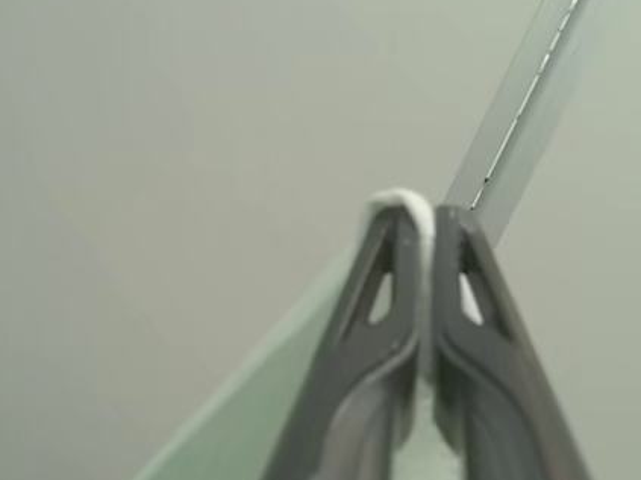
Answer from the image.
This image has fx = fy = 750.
The depth of pixel (9,149) is 51.4 cm.
The depth of pixel (0,292) is 53.5 cm.
The depth of pixel (2,115) is 50.9 cm.
The depth of pixel (52,308) is 54.2 cm.
The depth of pixel (43,140) is 51.6 cm.
The depth of pixel (59,370) is 55.3 cm.
